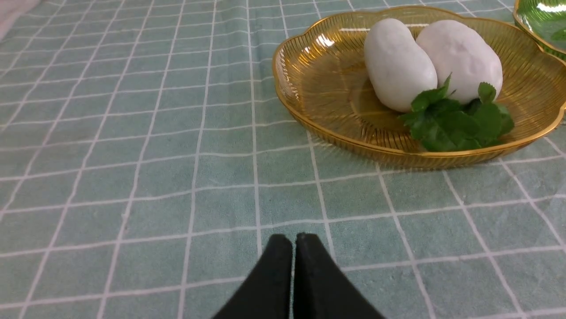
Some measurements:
> Do you think point column 278, row 183 or the amber plate at pixel column 309, row 79 is closer to the camera? Answer in a sentence.
Comparing point column 278, row 183 with the amber plate at pixel column 309, row 79, the nearer to the camera is point column 278, row 183.
> Say the depth of point column 88, row 264. Report lengths in m. Round it. Answer in a sentence.
Point column 88, row 264 appears at a camera distance of 0.26 meters.
> Tell which is farther away: point column 517, row 251 or point column 272, row 284. Answer in a sentence.
Measured from the camera, the farther of point column 517, row 251 and point column 272, row 284 is point column 517, row 251.
